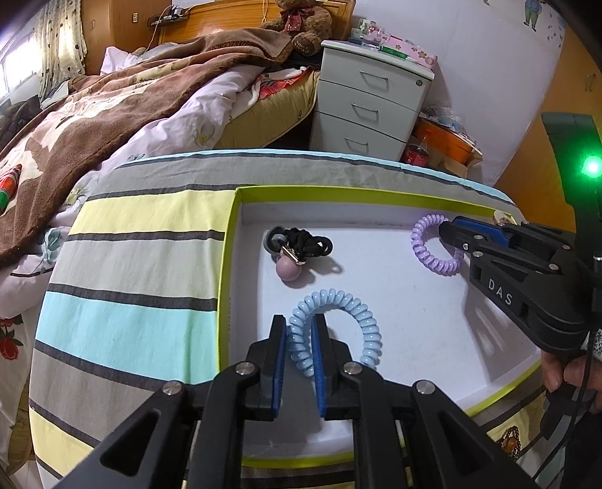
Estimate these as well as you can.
Distance of the striped cloth located at (138, 265) from the lens?
A) 27.4 cm
B) 53.8 cm
C) 13.9 cm
Answer: C
Distance of the tray located at (228, 265) from the lens?
A) 18.3 cm
B) 11.9 cm
C) 28.0 cm
Answer: B
Distance of point (361, 68) from the lens?
A) 92.5 cm
B) 45.4 cm
C) 64.8 cm
D) 31.8 cm
Answer: C
Distance of point (299, 453) from the lens?
A) 5.5 cm
B) 12.3 cm
C) 3.7 cm
D) 8.2 cm
Answer: D
Distance of point (431, 265) from the lens?
A) 8.0 cm
B) 16.2 cm
C) 32.9 cm
Answer: B
Distance of point (122, 369) from the lens?
A) 3.0 cm
B) 5.4 cm
C) 9.7 cm
D) 1.6 cm
Answer: C
From the camera, how far is point (272, 157)?
A) 12.3 cm
B) 22.3 cm
Answer: B
